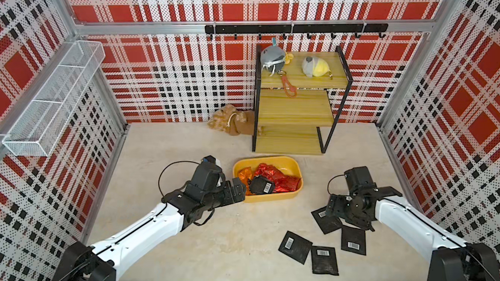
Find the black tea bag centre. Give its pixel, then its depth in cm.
(297, 247), 88.5 cm
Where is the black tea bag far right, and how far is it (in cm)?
(353, 239), 89.7 cm
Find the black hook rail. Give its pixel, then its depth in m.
(308, 29), 0.902 m
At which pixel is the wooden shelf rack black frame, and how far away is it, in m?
(300, 113), 1.027 m
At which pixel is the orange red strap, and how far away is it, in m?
(291, 90), 0.865 m
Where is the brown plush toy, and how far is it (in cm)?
(235, 123), 111.1 cm
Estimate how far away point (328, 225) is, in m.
0.937
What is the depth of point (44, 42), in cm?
80.0
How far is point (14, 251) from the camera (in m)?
0.687
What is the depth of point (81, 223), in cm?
97.8
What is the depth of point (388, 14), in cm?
90.5
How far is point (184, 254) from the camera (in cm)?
86.2
